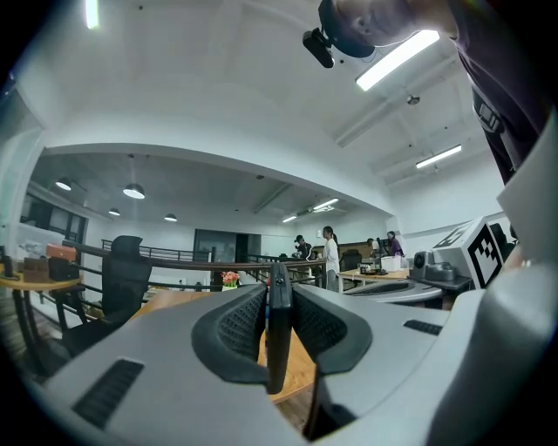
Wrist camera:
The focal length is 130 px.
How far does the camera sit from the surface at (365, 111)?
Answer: 1.966 m.
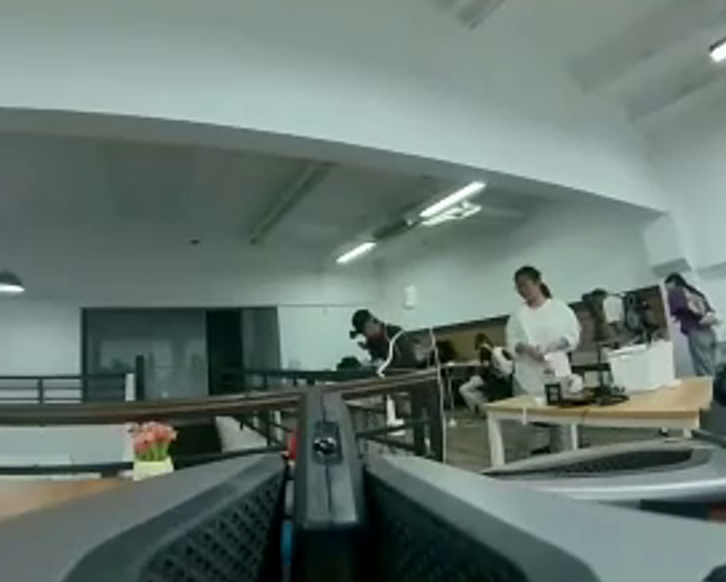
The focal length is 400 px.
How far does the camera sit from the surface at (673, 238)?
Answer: 4.141 m.
